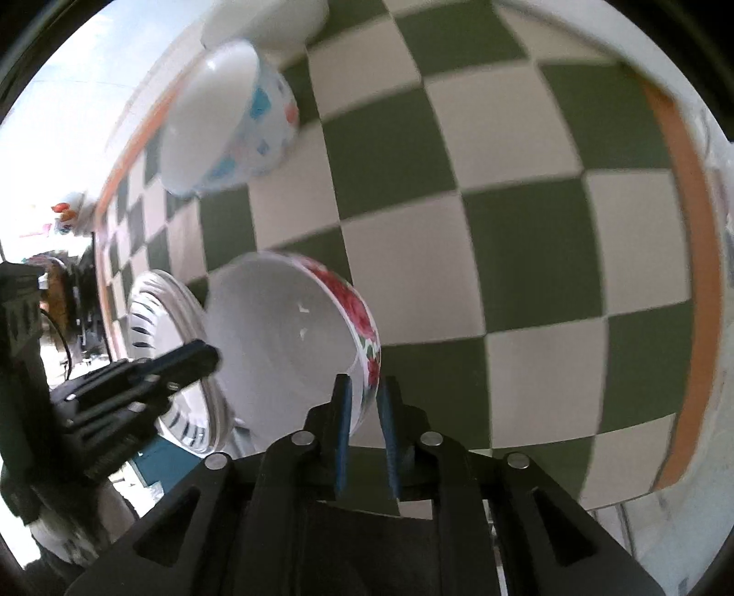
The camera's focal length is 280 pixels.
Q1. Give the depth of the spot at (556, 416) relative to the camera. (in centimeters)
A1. Roughly 13.0cm from the viewpoint.

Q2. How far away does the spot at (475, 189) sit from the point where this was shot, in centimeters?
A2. That's 12.9cm.

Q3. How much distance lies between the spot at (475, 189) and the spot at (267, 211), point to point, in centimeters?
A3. My estimate is 13.9cm.

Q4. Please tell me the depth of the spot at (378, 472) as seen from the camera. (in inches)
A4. Somewhere near 7.6in.

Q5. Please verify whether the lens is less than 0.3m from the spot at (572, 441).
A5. Yes.

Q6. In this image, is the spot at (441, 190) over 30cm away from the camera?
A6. No.

